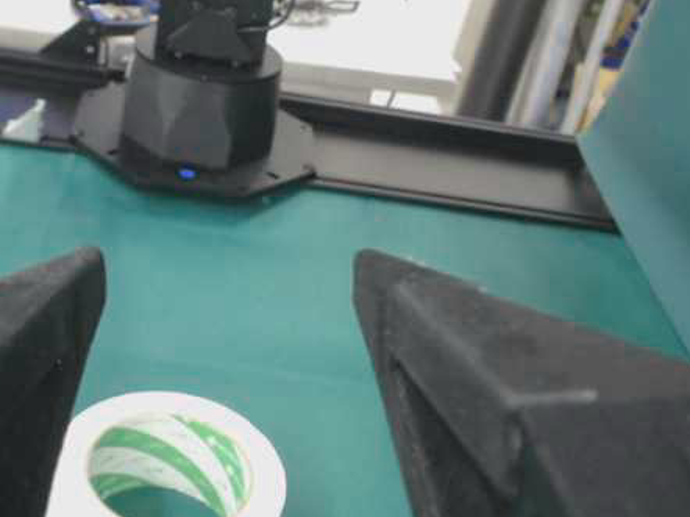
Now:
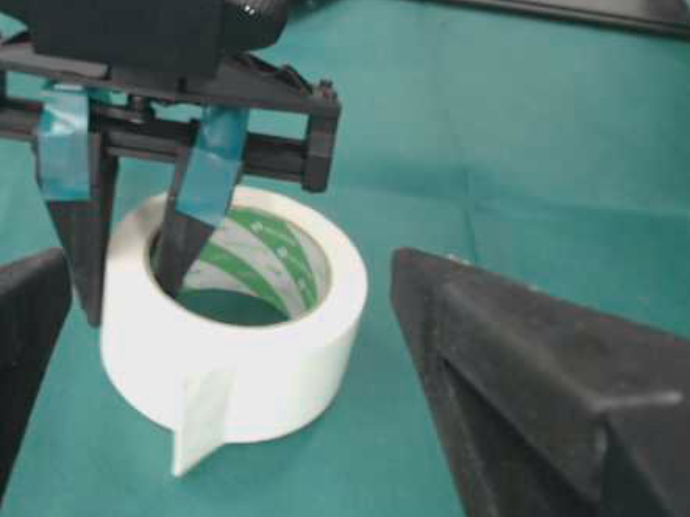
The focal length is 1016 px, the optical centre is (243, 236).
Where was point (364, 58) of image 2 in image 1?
[312, 252]
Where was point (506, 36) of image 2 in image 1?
[441, 230]
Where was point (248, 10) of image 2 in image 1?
moved
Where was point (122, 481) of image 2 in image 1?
out of view
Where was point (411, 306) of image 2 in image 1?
on the gripper
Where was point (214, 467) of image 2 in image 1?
out of view
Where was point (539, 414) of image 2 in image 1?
on the gripper
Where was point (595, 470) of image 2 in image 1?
on the gripper
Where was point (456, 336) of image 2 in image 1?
on the gripper
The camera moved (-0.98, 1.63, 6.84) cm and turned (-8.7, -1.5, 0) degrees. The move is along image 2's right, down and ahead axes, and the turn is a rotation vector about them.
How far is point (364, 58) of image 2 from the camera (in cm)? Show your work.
Match in image 1: (312, 252)
Lens distortion: small
Corrected for the turn = (312, 252) rotated by (8.7, 1.5, 0) degrees = (340, 97)
Shift in y = 97 − 58 = 39 px
Pixels from centre = 97 − 236 = -139 px
Depth = (focal length × move down − pixels from centre × move ahead) ÷ shift = (1016 × 1.63 − (-139) × 6.84) ÷ 39 = (1656.08 − (-950.76)) ÷ 39 = 2606.84 ÷ 39 = 66.8 cm
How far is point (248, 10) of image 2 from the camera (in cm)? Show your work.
Match in image 1: it moved, so can't triangulate
Depth ≈ 30.2 cm
